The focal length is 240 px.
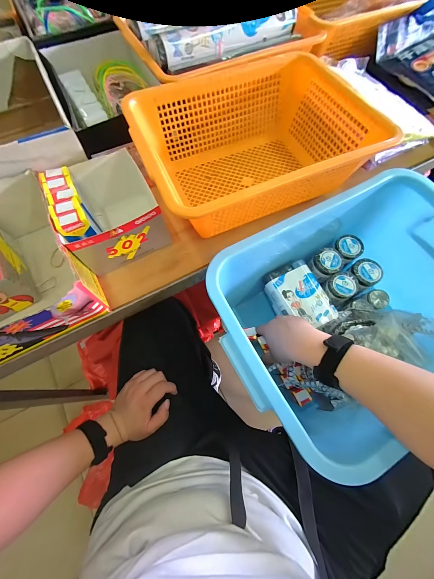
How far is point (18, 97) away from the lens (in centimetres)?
47.9

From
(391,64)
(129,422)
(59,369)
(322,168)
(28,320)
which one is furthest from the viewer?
(59,369)

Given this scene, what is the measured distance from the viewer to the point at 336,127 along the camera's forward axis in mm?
421

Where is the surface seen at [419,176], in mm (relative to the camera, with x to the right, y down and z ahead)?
(373, -207, 433)

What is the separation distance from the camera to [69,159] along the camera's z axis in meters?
0.364

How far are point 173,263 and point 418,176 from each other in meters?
0.478

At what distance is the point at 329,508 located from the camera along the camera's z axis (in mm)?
379

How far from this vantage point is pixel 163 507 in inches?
13.06

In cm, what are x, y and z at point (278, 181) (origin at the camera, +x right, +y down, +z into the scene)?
(8.1, -14.1, 30.9)

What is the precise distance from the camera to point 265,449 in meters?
0.426

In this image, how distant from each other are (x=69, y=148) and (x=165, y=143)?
175 millimetres

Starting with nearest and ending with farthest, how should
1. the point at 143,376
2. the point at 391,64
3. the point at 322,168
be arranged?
the point at 322,168, the point at 143,376, the point at 391,64

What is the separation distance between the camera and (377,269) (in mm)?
520

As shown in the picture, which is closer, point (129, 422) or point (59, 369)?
point (129, 422)

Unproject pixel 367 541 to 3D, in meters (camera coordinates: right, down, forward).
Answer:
(0.236, 0.394, 0.368)

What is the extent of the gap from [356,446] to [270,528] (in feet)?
0.525

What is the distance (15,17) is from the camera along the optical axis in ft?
1.680

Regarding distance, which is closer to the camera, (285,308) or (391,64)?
(285,308)

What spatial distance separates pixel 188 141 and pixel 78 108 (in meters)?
0.237

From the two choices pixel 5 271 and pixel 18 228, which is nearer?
pixel 5 271

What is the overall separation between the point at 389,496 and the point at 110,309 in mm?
538

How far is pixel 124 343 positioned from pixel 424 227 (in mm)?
672

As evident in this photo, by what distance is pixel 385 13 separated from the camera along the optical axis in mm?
515
